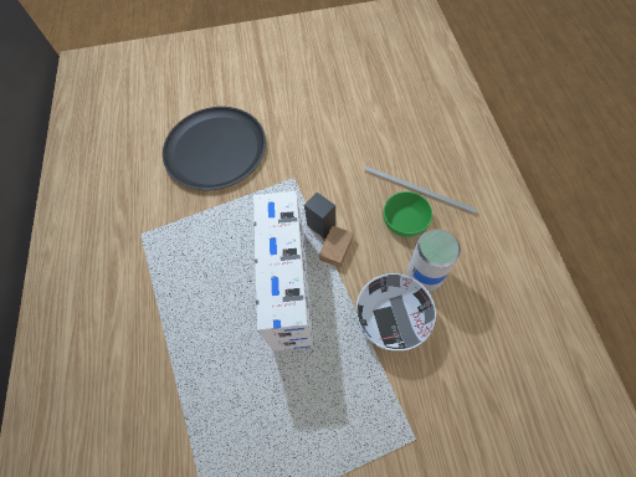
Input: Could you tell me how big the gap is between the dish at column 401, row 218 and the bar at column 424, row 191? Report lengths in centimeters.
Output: About 2.7 cm.
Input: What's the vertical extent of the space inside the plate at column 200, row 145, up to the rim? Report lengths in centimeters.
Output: About 1.3 cm.
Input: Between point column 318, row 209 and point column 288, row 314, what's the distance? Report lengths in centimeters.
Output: About 22.2 cm.
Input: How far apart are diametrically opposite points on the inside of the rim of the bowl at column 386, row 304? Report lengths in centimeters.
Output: About 12.4 cm.
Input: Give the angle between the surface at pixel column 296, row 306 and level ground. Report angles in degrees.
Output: About 0°.
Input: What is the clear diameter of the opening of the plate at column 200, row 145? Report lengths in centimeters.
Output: About 21.4 cm.
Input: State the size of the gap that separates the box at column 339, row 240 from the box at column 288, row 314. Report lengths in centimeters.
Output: About 2.4 cm.
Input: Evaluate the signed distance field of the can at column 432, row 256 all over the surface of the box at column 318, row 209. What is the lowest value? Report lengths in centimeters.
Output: About 15.5 cm.
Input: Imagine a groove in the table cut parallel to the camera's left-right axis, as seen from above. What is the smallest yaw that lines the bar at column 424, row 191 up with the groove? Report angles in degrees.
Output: About 28°.
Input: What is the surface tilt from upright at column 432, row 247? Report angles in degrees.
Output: About 90°.
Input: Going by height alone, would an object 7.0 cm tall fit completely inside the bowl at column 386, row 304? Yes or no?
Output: No.
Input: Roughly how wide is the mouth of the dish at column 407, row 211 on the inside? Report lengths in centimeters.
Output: About 8.5 cm.
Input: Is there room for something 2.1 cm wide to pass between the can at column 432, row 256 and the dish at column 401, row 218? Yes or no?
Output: Yes.
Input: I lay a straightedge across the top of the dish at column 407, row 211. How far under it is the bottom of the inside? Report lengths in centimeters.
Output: About 3.4 cm.
